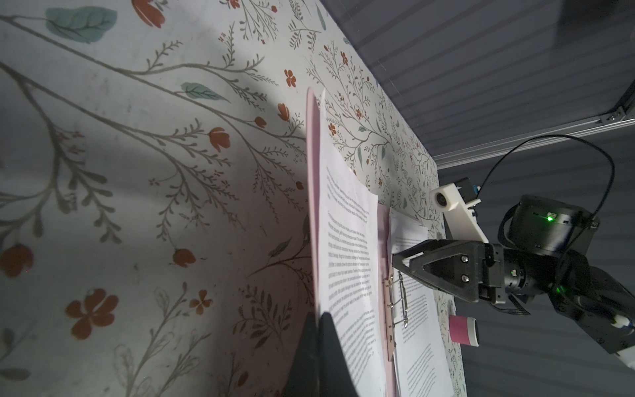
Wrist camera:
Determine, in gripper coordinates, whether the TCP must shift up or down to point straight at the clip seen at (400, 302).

down

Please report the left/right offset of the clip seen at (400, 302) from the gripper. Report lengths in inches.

4.8 inches to the right

